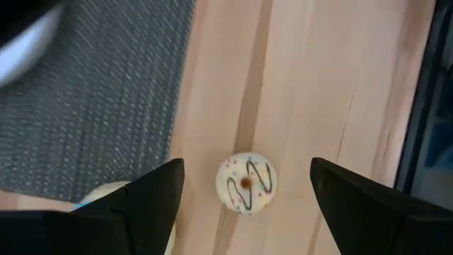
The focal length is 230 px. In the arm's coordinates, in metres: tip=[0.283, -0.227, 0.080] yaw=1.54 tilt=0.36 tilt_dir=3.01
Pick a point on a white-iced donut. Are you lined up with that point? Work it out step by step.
White-iced donut: at (245, 179)
Spot straight below the gripper: (237, 154)
Error right in the image ≈ 0.007 m
Error up in the image ≈ -0.019 m
Image right, in the arm's axes = (cos(yaw), sin(yaw)) = (cos(1.54), sin(1.54)) = (0.031, 1.000)
Image up, in the arm's axes = (-sin(yaw), cos(yaw)) = (-1.000, 0.031)
Move = error right * image right + error up * image up = 0.007 * (0.031, 1.000) + (-0.019) * (-1.000, 0.031) = (0.019, 0.006) m
New position = tip + move = (0.283, -0.227) + (0.019, 0.006) = (0.302, -0.221) m
Distance to move = sqrt(0.019^2 + 0.006^2) = 0.01992 m
Lined up (within 0.02 m)? 0.01992 < 0.02, so yes
